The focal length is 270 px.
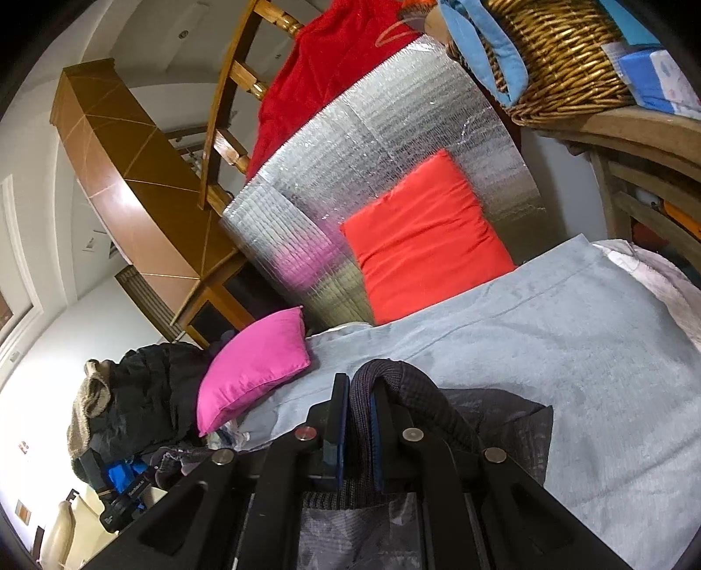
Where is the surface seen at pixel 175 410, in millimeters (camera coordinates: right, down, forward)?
(-563, 318, 667)

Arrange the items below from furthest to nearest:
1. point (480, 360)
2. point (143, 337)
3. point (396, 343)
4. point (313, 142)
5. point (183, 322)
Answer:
point (143, 337) > point (183, 322) > point (313, 142) > point (396, 343) > point (480, 360)

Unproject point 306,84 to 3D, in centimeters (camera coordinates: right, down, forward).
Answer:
(-14.4, -66.7, 58.3)

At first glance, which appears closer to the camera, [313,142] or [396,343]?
[396,343]

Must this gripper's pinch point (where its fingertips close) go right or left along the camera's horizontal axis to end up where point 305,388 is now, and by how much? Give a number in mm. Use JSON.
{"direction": "left", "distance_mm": 118}

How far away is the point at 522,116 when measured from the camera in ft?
1.066

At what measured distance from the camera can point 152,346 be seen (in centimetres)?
87.9

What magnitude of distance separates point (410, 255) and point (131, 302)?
4.595 meters

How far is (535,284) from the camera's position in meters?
0.416

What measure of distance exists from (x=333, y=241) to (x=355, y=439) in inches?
33.46

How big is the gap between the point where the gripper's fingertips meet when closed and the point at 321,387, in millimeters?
489

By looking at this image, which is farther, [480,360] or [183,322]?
[183,322]

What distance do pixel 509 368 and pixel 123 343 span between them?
4.625 meters

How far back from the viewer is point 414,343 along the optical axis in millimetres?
545

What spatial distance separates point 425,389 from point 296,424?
55.8 cm

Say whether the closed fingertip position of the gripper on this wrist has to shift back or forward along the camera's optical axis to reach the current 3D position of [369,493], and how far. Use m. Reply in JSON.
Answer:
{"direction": "back", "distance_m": 0.046}

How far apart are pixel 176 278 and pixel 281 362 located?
678 mm

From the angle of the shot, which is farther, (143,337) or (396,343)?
(143,337)

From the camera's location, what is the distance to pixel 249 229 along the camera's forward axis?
919mm

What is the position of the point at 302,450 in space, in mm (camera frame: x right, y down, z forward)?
(-16, 43, 73)

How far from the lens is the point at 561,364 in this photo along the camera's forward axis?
279mm

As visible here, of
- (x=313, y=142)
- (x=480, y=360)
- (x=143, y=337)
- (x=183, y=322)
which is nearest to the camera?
(x=480, y=360)

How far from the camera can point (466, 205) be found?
58.8 cm

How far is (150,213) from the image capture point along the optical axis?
0.761 metres

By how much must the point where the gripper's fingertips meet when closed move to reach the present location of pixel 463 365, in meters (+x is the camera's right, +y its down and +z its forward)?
(0.178, 0.056, 0.284)

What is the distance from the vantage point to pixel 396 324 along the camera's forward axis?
620 mm

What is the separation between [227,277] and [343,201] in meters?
0.527
